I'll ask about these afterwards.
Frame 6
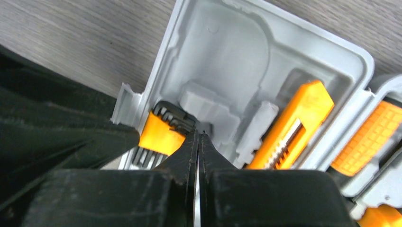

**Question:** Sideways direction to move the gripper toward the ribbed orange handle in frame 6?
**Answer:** right

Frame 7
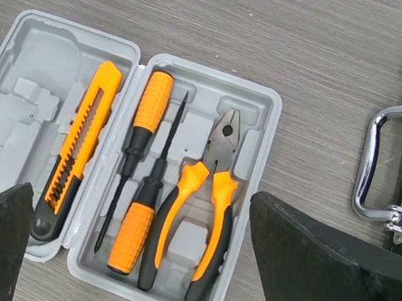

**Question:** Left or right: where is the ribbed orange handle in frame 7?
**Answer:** left

